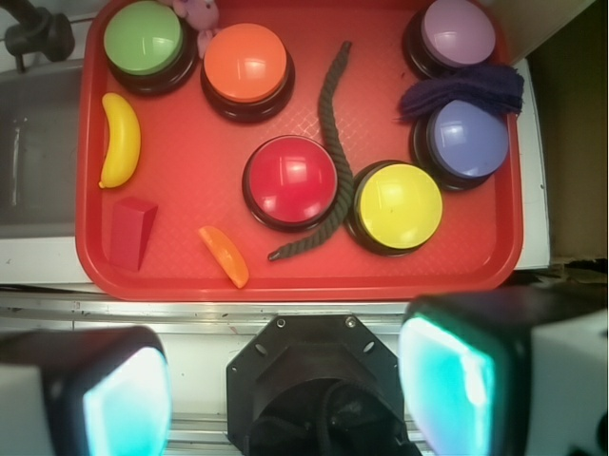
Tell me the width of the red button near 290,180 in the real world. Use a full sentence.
The physical width of the red button near 290,180 comes out to 7.8 cm.

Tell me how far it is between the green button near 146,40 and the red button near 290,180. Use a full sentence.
The vector from the green button near 146,40 to the red button near 290,180 has a length of 17.7 cm.

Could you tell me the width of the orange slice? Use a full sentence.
The real-world width of the orange slice is close to 2.0 cm.

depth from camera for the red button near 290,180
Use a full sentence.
The estimated depth of the red button near 290,180 from the camera is 25.4 cm.

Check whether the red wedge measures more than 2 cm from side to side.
Yes

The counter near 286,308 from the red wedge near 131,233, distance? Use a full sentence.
The distance from the counter to the red wedge is 15.2 cm.

